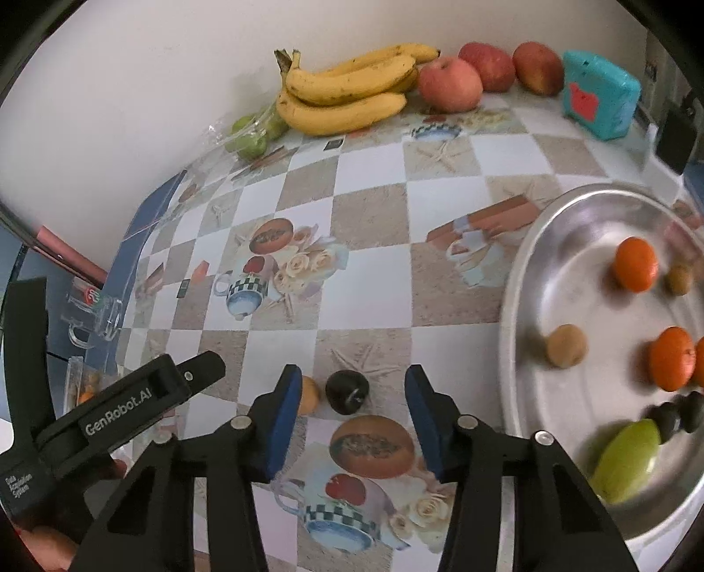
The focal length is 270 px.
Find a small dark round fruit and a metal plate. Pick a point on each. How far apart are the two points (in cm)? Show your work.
Small dark round fruit: pixel (346, 388), depth ≈ 14.7 cm
Metal plate: pixel (561, 280), depth ≈ 13.3 cm
Gap across the image ≈ 15.0 cm
Depth gap = 14.7 − 13.3 = 1.4 cm
Total distance = √(gap across the image² + depth gap²) = √(15.0² + 1.4²) = 15.1 cm
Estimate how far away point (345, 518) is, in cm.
12.9
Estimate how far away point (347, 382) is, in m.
0.148
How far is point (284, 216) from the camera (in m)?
0.249
